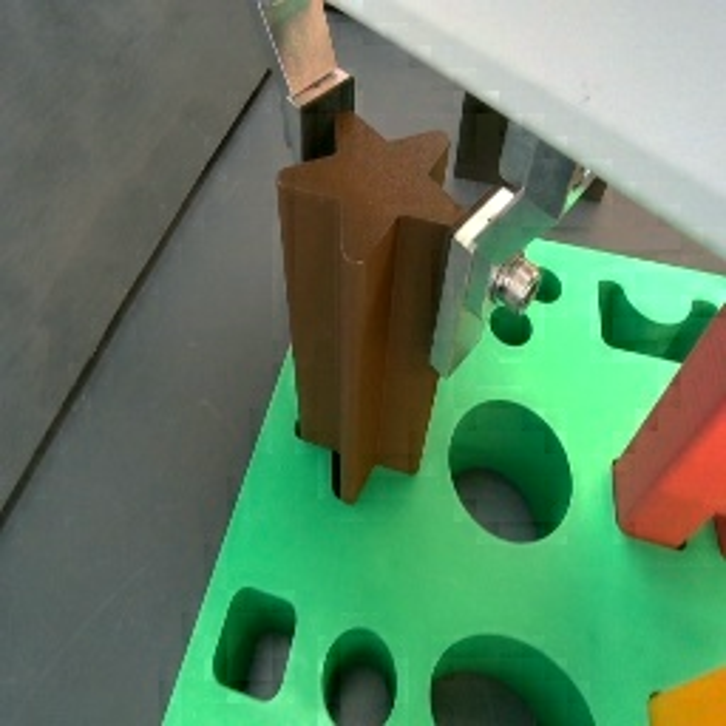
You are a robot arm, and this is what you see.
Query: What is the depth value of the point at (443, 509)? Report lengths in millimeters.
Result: about 185 millimeters
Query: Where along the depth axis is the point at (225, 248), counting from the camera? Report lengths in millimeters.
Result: about 341 millimeters
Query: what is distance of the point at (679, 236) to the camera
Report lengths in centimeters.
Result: about 33.5 centimeters
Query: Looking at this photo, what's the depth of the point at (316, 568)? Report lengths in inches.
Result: about 6.9 inches
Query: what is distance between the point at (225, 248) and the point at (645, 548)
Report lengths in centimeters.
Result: about 29.8 centimeters
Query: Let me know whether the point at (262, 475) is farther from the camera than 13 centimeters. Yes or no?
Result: yes
